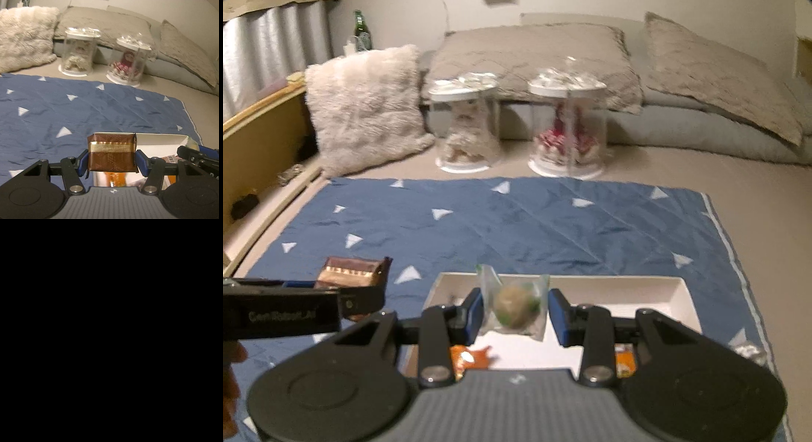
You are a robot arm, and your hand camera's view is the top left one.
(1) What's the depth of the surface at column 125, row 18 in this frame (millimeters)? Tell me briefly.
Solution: The depth is 803mm.
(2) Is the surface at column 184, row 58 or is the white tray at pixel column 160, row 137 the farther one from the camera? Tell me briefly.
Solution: The surface at column 184, row 58 is more distant.
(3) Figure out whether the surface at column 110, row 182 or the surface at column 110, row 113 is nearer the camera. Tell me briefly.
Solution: the surface at column 110, row 182
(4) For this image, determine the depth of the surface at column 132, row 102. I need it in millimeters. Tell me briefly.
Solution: Looks like 507mm.
